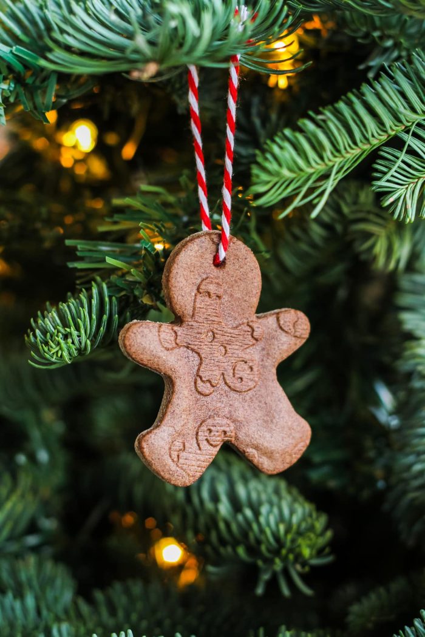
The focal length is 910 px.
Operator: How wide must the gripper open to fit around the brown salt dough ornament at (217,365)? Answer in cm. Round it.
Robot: Somewhere near 6 cm.
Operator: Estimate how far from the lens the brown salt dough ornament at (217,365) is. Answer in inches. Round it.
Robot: The brown salt dough ornament at (217,365) sits about 12 in away.
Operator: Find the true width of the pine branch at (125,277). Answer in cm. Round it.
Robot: Just about 4 cm.
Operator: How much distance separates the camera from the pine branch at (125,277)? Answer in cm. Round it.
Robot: 30 cm from the camera.
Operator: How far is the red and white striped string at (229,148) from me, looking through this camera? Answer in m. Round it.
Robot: 0.29 m from the camera.
